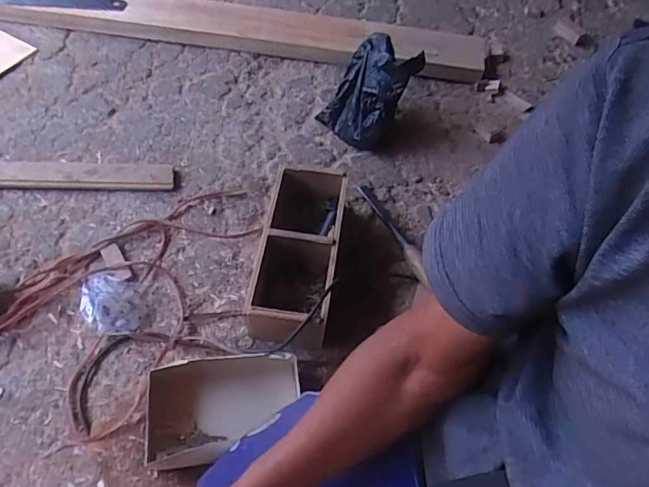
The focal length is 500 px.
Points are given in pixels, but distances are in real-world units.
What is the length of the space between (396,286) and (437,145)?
15.22 inches

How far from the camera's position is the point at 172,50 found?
1.184 meters

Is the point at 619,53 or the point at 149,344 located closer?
the point at 619,53

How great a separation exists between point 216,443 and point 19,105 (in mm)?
835

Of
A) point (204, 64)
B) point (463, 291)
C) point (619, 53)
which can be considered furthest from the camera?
point (204, 64)

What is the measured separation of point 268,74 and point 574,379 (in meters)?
1.036

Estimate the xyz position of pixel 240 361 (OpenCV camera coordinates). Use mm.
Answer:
(-124, 176, 750)

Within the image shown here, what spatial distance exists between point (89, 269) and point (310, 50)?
0.705m

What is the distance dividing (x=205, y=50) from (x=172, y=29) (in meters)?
0.090

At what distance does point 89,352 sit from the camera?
80.6 cm

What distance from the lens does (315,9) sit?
4.186 ft

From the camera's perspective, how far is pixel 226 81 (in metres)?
1.137

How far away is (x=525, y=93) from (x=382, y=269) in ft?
2.005

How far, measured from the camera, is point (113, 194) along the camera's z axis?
3.154ft

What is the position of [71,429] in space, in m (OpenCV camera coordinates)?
(-0.376, 0.277, 0.748)

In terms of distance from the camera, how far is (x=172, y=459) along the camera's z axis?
68.3 cm

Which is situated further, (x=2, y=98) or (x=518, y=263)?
(x=2, y=98)

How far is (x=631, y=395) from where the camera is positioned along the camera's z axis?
0.249 metres

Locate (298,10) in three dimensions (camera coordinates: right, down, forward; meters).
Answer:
(-0.066, -0.600, 1.296)

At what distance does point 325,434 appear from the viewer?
45.6 cm

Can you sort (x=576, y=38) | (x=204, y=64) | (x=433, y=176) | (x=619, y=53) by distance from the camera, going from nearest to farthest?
(x=619, y=53) → (x=433, y=176) → (x=204, y=64) → (x=576, y=38)

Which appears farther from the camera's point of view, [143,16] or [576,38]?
[576,38]

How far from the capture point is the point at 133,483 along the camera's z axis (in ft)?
2.229
